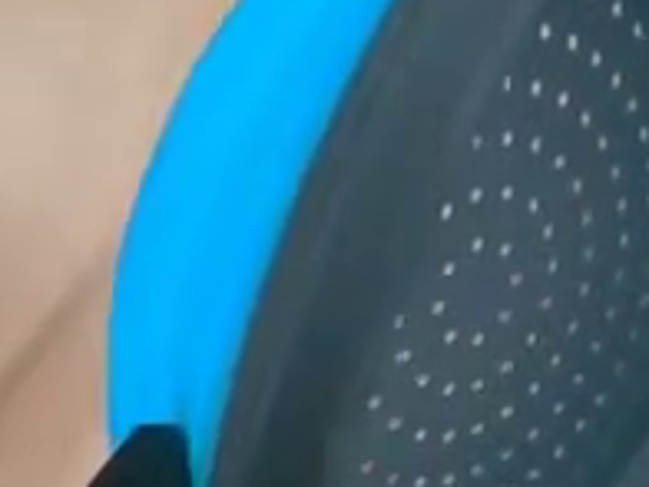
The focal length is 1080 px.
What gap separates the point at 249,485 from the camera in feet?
0.232

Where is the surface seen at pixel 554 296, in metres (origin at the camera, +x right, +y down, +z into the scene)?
(0.032, 0.008, 0.164)

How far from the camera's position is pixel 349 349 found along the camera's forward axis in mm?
71

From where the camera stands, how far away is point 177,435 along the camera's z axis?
102mm

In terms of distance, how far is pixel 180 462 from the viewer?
0.095 m

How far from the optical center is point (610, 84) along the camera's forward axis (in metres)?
0.159

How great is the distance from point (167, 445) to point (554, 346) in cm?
8.3

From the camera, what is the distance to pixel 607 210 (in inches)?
6.53

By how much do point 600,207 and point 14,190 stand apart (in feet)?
0.705

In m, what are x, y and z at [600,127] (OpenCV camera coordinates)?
(0.037, -0.016, 0.161)

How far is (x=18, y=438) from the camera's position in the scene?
1.062 feet

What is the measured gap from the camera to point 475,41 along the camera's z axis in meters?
0.071

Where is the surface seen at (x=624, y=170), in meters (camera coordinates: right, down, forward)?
(0.041, -0.010, 0.166)

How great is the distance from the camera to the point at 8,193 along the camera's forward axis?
329 millimetres
